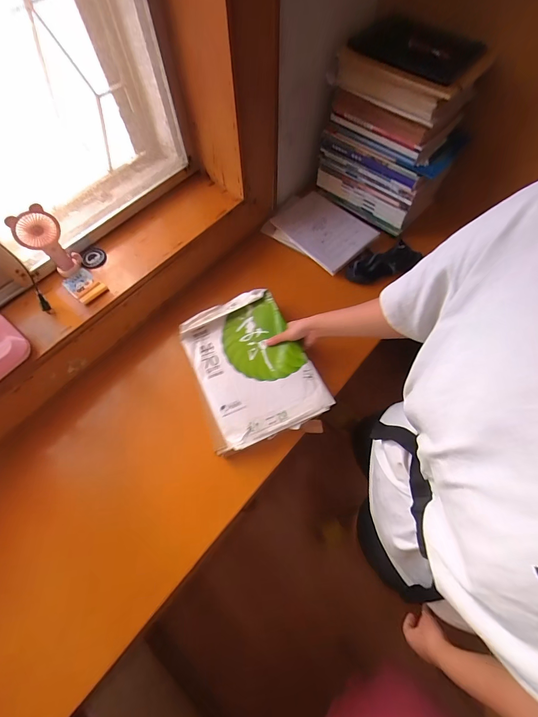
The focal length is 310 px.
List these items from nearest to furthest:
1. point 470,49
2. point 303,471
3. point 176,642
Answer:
1. point 470,49
2. point 176,642
3. point 303,471

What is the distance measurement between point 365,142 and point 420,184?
176mm

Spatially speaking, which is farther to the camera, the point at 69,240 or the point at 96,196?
the point at 96,196

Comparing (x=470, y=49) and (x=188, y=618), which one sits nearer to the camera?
(x=470, y=49)

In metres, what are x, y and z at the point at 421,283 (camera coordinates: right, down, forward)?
(0.198, -0.097, 0.407)

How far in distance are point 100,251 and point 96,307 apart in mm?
151

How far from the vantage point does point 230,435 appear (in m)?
0.659

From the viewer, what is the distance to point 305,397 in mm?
678

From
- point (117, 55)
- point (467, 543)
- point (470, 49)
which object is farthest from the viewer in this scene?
point (117, 55)

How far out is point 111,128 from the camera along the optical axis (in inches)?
35.36

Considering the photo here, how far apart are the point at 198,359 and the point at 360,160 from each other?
65.7cm

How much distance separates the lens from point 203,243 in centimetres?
81.5

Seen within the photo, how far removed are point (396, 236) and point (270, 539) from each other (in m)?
1.198

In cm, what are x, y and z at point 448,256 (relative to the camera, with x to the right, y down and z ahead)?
(20.2, -11.6, 35.2)

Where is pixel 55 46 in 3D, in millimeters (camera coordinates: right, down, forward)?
(-473, -690, 690)

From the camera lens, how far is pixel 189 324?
762 mm

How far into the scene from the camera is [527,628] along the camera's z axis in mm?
215

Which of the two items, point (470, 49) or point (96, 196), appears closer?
point (470, 49)

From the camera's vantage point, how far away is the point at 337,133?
802mm

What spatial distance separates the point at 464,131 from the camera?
77.7 cm

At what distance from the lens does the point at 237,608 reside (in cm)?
114.6

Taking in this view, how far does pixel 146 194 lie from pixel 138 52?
0.265 metres

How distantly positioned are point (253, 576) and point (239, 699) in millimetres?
327
